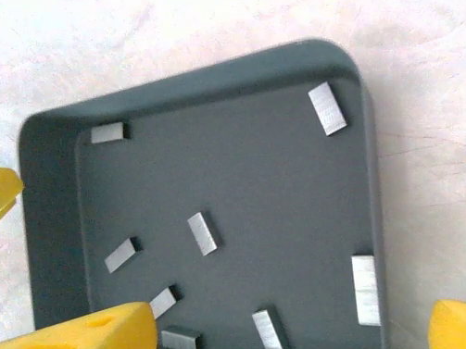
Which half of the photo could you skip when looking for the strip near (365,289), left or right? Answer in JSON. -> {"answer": "left"}
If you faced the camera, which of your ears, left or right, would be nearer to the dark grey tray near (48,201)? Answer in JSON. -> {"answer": "right"}
